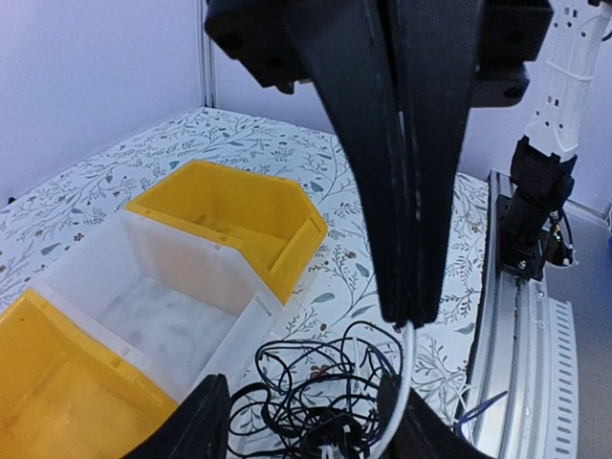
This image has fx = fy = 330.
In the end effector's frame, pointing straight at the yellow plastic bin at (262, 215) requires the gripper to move down.
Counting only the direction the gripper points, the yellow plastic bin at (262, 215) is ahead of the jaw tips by 28.1 cm.
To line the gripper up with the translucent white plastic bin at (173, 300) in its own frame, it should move 12.9 cm to the left and 10.9 cm down.
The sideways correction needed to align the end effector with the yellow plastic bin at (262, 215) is 4.9 cm to the left.
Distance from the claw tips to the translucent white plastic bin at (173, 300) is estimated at 24.4 cm.
